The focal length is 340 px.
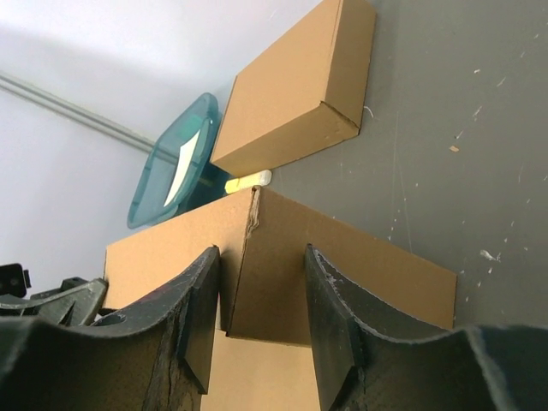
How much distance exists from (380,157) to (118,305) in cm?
27.9

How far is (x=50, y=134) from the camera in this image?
820 mm

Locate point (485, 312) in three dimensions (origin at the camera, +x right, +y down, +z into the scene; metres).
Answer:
(0.138, 0.068, 0.216)

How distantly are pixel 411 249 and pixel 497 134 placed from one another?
0.358 feet

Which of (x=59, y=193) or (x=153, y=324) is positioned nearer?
(x=153, y=324)

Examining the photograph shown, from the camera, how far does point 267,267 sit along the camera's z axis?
142 millimetres

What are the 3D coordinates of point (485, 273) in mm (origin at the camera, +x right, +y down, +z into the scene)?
(143, 44, 225)

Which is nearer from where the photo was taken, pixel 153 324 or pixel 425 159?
pixel 153 324

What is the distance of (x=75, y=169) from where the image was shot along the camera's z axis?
0.837m

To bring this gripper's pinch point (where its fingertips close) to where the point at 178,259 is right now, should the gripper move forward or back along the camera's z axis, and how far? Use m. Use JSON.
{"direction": "forward", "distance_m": 0.046}

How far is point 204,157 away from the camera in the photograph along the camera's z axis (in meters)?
0.562

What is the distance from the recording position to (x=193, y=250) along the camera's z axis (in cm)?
17.9

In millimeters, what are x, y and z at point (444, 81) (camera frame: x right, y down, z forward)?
(159, -118, 309)

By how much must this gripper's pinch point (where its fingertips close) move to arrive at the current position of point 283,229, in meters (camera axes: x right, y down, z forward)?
(0.008, -0.011, 0.001)

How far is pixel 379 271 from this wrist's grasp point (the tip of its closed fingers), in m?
0.075

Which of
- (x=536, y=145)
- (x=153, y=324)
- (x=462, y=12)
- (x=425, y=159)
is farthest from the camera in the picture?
(x=462, y=12)

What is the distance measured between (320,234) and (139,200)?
0.764 metres

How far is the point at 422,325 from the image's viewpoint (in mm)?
69

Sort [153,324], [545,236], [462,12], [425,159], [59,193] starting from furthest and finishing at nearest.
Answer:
1. [59,193]
2. [462,12]
3. [425,159]
4. [545,236]
5. [153,324]

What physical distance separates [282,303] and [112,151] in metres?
0.901

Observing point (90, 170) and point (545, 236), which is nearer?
point (545, 236)

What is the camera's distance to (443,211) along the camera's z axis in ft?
0.872

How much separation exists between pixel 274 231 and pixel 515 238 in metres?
0.174

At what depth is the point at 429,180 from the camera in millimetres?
286

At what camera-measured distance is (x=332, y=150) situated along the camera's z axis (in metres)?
0.407

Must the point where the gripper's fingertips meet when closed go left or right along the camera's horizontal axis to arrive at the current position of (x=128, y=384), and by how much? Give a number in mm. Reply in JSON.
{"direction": "left", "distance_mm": 20}

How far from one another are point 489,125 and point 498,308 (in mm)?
140
